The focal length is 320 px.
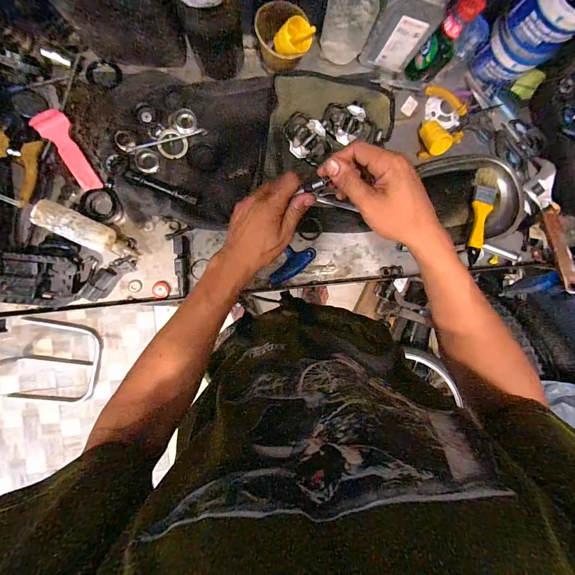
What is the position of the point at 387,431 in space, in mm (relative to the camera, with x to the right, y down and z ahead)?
(78, 111, 246)

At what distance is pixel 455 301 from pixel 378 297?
102.2cm

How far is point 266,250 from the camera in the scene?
38.6 cm

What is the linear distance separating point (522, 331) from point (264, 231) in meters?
0.932

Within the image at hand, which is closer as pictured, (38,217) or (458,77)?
(38,217)

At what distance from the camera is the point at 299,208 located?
0.370 m

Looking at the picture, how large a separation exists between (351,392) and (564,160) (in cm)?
58.9

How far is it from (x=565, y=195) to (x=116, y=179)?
0.767 metres

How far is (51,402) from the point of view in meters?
1.409

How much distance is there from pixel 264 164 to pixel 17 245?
381mm

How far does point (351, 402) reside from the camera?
0.276 meters

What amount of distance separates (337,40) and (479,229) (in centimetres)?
39.0

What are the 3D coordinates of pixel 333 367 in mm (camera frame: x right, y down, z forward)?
(51, 84, 339)

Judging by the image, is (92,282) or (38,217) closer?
(38,217)

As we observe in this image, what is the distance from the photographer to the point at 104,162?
0.501 meters

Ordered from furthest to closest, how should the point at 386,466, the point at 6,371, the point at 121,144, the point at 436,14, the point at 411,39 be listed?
the point at 6,371, the point at 121,144, the point at 411,39, the point at 436,14, the point at 386,466

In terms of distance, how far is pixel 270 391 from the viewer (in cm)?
33.8

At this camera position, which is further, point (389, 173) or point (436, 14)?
point (436, 14)

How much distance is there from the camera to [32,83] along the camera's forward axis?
480 millimetres

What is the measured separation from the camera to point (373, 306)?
4.420 ft

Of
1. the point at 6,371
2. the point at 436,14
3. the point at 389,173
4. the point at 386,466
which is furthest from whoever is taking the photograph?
the point at 6,371

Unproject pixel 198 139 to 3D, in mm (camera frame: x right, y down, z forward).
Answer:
(-140, -238, 506)

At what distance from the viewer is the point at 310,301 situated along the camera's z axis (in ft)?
4.551
